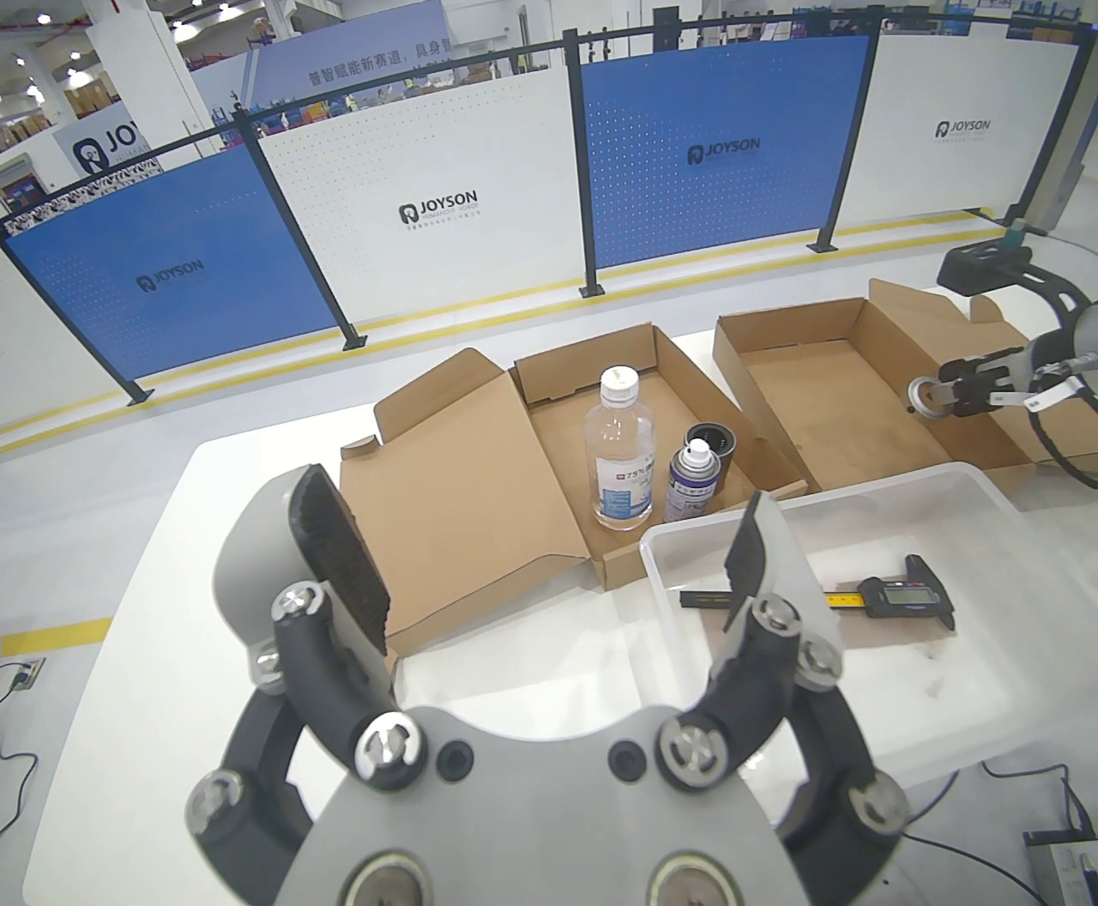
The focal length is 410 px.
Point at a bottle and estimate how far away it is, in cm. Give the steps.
Location: (620, 464)
Edge pixels: (585, 451), (655, 446)
Apparent span = sqrt((655 - 585)**2 + (451 - 446)**2) = 70 px
Actual span ~ 6.3 cm
Depth = focal length * actual span / apparent span = 410 * 6.3 / 70 = 36.9 cm
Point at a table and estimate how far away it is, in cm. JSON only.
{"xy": [172, 558], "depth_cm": 51.8}
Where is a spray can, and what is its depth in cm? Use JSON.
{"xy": [694, 481], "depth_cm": 36.6}
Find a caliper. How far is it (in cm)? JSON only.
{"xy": [901, 595], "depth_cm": 34.5}
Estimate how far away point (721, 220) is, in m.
2.30
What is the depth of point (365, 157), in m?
1.87
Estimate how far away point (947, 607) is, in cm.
33.6
